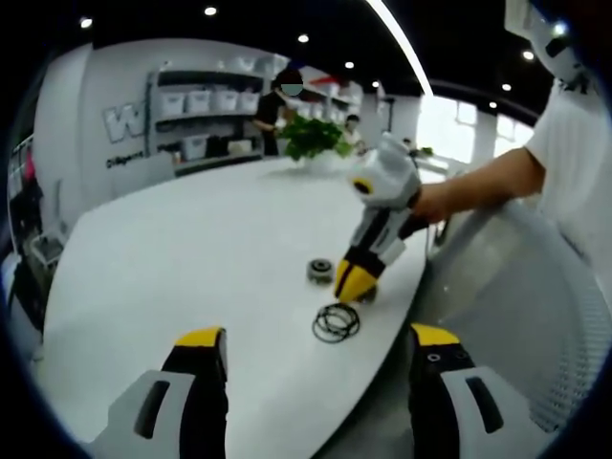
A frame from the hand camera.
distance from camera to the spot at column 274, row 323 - 0.228 metres
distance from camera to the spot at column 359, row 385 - 0.159 metres
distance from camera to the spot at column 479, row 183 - 0.229 metres
